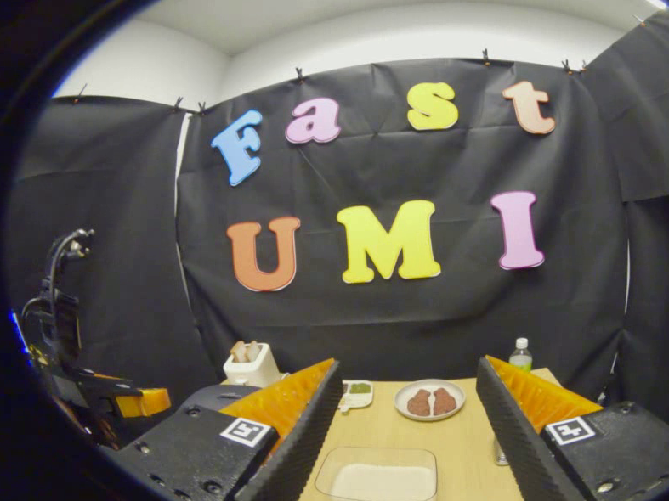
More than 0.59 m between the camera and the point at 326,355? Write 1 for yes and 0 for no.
1
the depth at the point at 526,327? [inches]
29.7 in or so.
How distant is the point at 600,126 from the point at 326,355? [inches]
~63.4 in
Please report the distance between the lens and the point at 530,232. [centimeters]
Roughly 76.2 cm.
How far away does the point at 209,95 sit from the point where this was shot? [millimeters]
Around 1267 mm.
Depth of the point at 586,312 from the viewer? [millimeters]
Maybe 642 mm.
